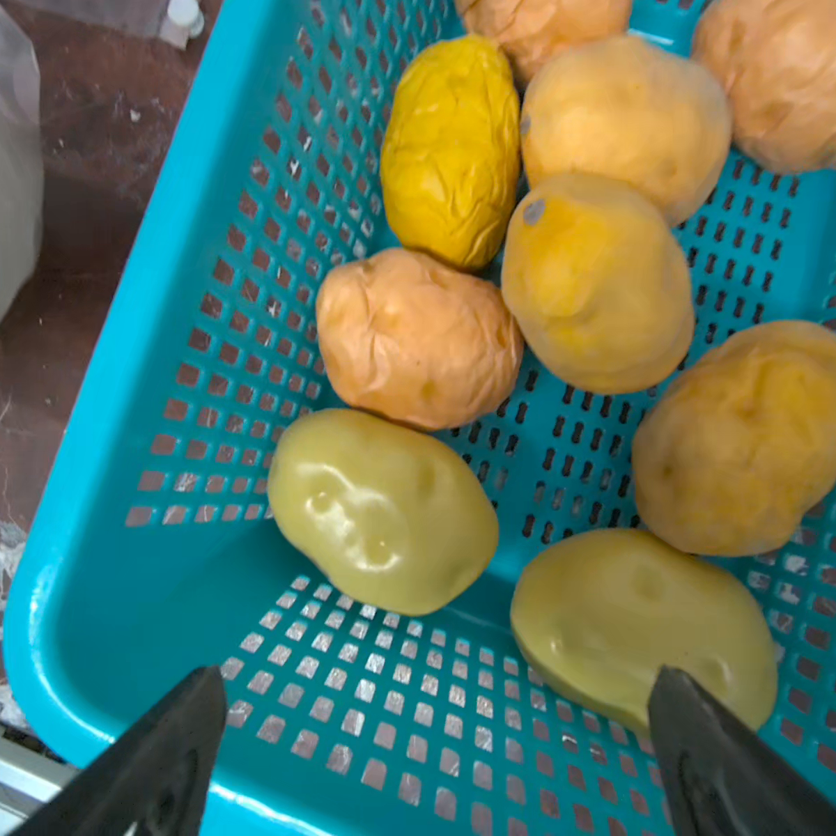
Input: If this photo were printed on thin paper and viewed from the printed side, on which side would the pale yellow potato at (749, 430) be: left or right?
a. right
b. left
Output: a
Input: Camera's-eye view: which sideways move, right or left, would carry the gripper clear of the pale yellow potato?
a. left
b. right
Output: a
